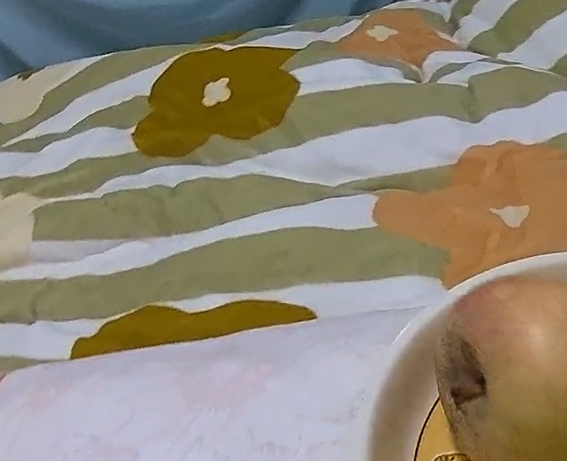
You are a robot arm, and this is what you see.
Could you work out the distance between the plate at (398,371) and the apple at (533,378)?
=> About 0.062m
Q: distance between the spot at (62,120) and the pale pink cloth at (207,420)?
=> About 0.870m
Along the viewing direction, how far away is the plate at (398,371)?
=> About 0.227m
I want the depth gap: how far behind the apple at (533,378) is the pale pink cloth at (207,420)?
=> About 0.092m
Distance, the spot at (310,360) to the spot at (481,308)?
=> About 0.109m
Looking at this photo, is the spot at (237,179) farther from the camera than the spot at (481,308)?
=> Yes
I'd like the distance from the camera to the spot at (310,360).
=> About 0.284m
